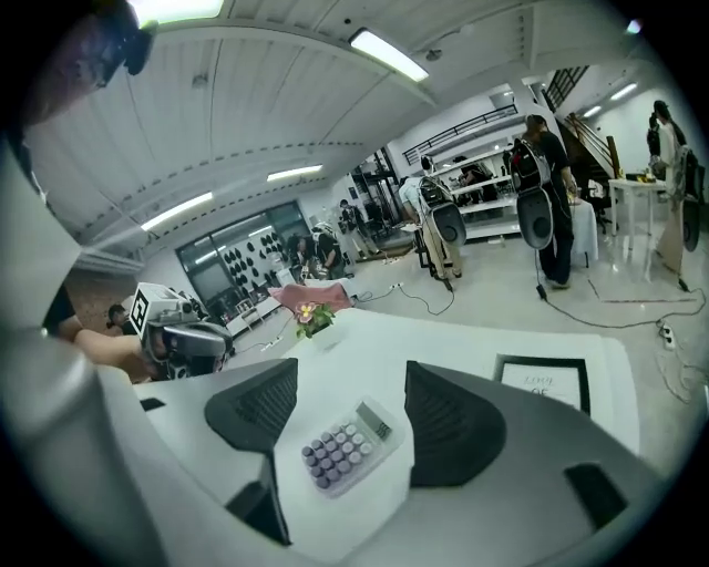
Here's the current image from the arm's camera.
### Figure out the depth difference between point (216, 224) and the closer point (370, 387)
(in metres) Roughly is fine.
2.9 m.

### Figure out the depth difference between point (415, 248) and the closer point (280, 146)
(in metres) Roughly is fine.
1.6 m.

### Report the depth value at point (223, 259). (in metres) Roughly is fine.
3.5 m.

